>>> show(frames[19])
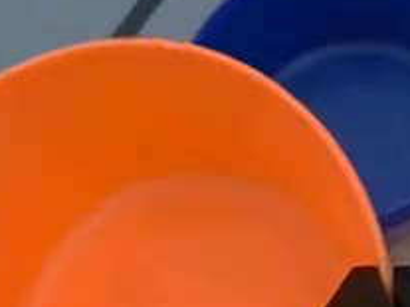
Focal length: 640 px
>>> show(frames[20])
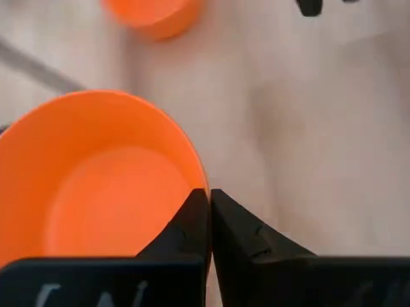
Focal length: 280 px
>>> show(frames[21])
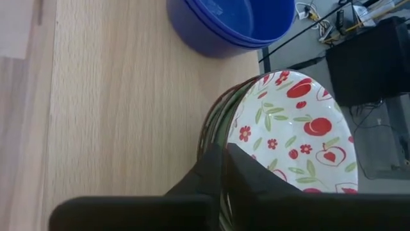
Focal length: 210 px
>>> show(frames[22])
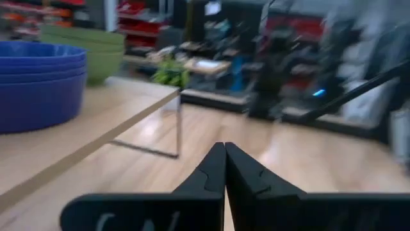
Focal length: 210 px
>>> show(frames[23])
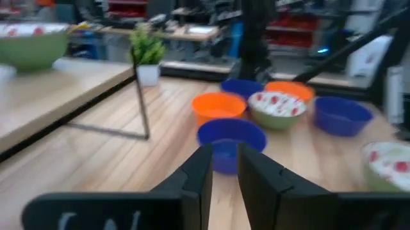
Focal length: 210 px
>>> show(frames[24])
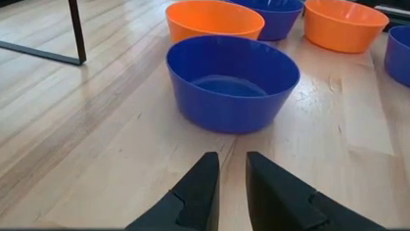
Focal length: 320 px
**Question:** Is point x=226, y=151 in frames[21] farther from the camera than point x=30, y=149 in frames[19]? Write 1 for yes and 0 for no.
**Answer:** 0

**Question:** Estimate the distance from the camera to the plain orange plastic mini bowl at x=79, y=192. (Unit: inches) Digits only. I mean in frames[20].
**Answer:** 5.9

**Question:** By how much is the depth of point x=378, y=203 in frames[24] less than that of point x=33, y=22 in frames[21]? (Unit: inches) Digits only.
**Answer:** 1.5

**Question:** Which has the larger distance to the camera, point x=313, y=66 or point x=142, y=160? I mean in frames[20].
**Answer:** point x=313, y=66

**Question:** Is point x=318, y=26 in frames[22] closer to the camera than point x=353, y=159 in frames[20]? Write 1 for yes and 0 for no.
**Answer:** 0

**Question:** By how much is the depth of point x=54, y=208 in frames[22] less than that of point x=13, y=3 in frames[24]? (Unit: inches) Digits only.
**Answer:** 7.3

